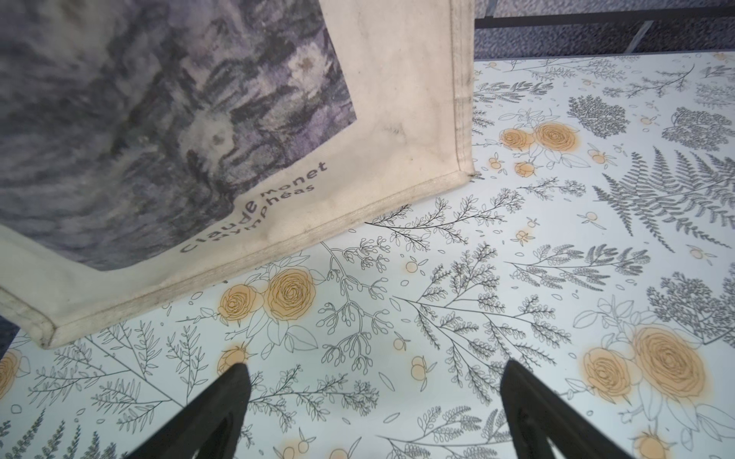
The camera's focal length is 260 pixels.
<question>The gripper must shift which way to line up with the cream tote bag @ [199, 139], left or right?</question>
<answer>Going by the photo, left.</answer>
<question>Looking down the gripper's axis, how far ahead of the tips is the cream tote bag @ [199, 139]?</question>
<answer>Around 0.058 meters forward.</answer>
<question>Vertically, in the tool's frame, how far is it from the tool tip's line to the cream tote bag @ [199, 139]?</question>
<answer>0.069 meters up relative to the gripper axis.</answer>
